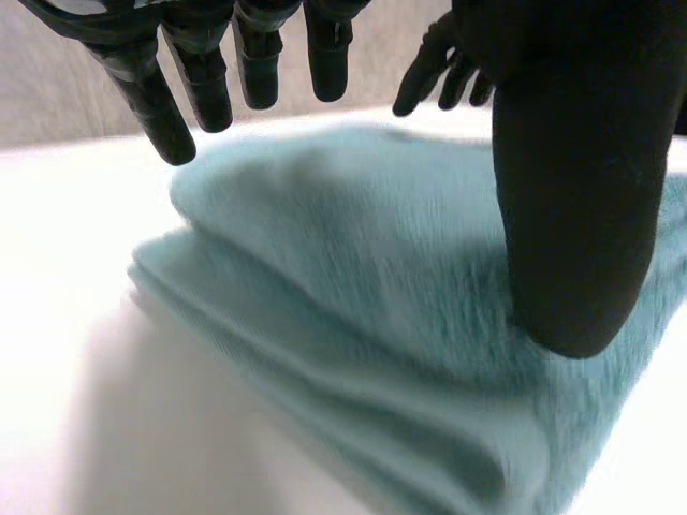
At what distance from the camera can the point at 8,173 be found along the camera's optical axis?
0.472 metres

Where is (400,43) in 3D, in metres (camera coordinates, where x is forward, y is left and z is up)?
(0.805, -0.108, 0.419)

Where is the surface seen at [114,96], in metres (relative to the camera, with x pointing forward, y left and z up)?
(0.581, 0.320, 0.230)

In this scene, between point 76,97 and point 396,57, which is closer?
point 76,97

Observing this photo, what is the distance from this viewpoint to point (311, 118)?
2.424 feet

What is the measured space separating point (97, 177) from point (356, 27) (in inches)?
20.26

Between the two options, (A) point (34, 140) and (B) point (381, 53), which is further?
(B) point (381, 53)

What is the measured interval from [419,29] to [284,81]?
30.7cm

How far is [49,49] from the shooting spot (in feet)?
1.717

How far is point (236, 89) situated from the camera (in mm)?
665

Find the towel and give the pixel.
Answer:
(355, 290)

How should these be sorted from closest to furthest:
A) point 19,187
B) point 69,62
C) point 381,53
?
point 19,187 < point 69,62 < point 381,53

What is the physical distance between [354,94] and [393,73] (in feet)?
0.321

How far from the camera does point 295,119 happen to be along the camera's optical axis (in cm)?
72.7

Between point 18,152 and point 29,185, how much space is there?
119 mm

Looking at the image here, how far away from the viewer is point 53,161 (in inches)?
20.10

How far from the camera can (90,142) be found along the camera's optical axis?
0.572 metres

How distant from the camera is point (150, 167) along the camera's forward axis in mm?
512
